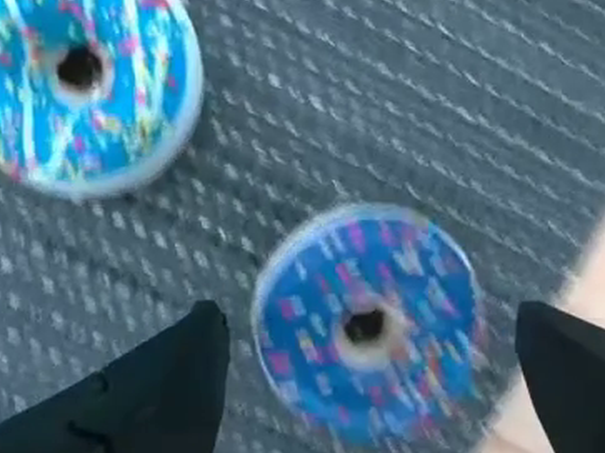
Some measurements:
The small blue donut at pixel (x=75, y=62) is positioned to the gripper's left.
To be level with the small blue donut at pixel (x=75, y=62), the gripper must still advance 1.5 cm.
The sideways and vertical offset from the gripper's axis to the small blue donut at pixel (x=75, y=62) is 6.0 cm left and 4.9 cm up.
